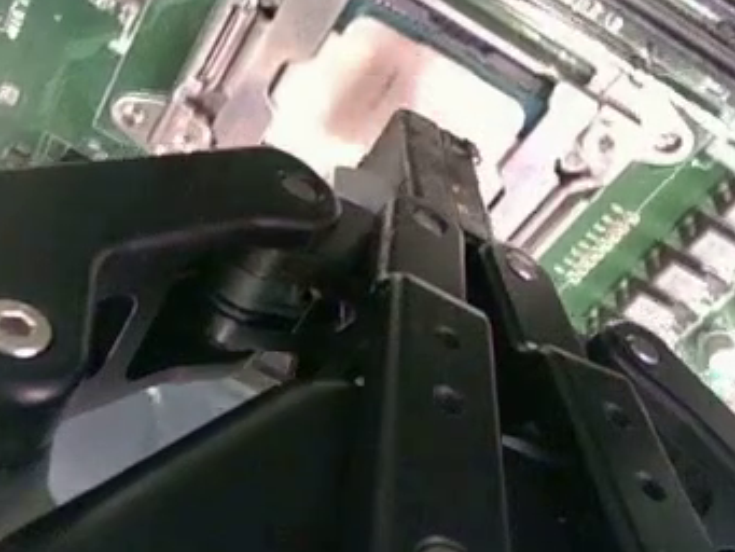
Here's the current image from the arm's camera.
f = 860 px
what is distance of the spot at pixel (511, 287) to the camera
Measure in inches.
The image puts the spot at pixel (511, 287) at a depth of 4.7 inches.
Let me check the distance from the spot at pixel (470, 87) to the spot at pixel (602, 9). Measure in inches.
The Euclidean distance from the spot at pixel (470, 87) to the spot at pixel (602, 9) measures 1.1 inches.
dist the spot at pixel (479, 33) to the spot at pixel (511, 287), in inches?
Measured point to point, the spot at pixel (479, 33) and the spot at pixel (511, 287) are 2.3 inches apart.
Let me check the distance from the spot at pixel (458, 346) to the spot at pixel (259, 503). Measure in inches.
In the real scene, the spot at pixel (458, 346) and the spot at pixel (259, 503) are separated by 1.2 inches, point to point.
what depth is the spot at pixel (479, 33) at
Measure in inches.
The camera depth at the spot at pixel (479, 33) is 6.1 inches.
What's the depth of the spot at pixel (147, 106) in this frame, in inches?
The spot at pixel (147, 106) has a depth from the camera of 7.0 inches.
